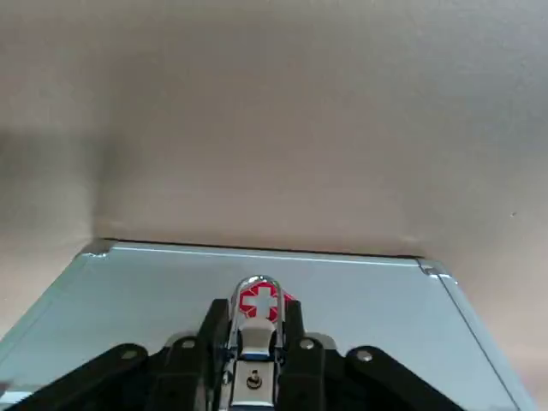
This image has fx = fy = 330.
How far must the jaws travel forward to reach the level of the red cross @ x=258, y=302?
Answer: About 22 mm, forward only.
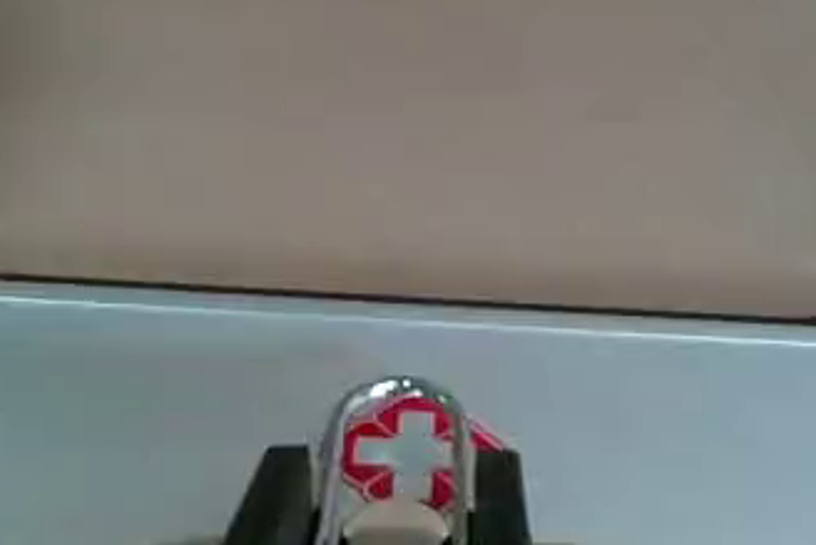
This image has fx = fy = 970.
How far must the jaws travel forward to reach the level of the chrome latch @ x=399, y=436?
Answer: About 26 mm, forward only.
